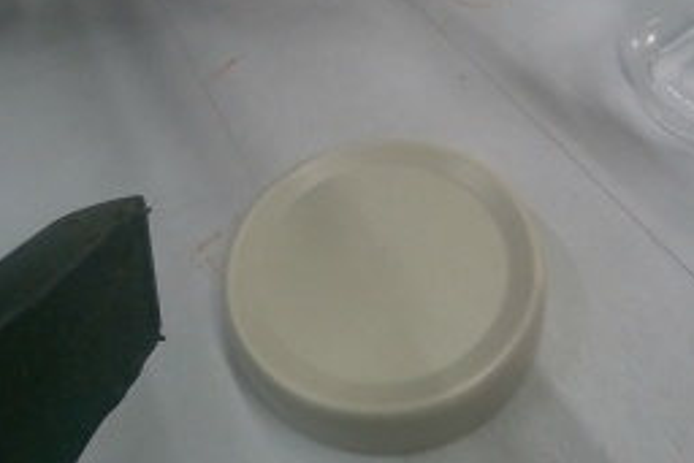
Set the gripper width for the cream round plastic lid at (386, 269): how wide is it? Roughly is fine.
About 8 centimetres.
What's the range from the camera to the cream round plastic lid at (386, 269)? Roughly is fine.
It's 15 centimetres away.
